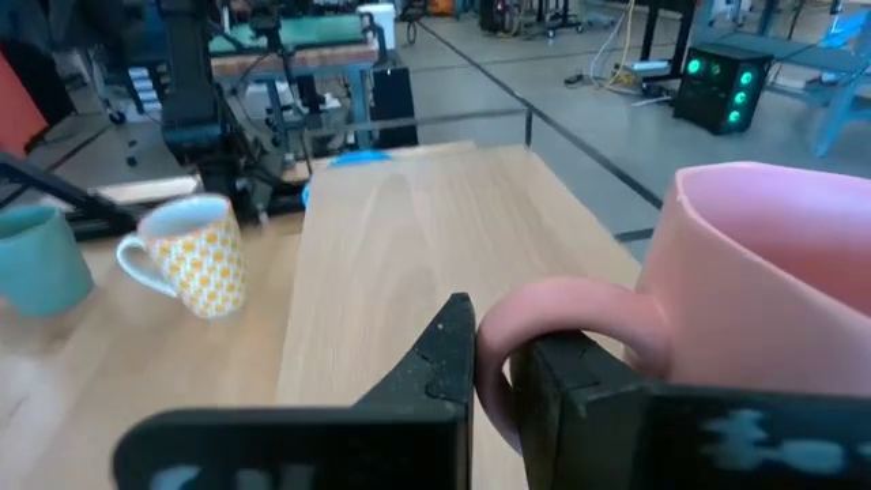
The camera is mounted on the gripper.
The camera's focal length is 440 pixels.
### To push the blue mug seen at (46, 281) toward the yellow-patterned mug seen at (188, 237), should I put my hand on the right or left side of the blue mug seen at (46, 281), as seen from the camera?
left

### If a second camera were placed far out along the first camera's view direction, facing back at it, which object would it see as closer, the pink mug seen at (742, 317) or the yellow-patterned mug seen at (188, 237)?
the yellow-patterned mug

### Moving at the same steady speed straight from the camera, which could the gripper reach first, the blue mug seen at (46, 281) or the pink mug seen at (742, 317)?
the pink mug

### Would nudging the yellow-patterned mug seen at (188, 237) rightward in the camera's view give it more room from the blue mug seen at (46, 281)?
yes

